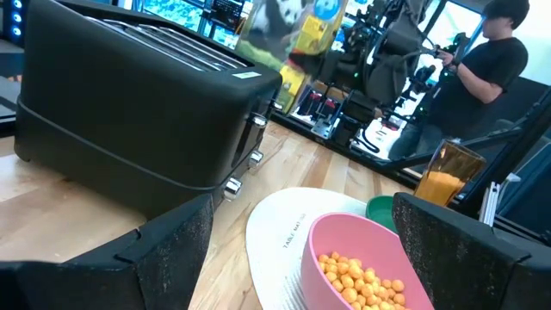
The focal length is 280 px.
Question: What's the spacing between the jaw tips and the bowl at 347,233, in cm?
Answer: about 23.8 cm

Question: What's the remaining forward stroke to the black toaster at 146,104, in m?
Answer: about 0.144 m

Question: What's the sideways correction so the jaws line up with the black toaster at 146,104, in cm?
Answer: 12.4 cm to the left

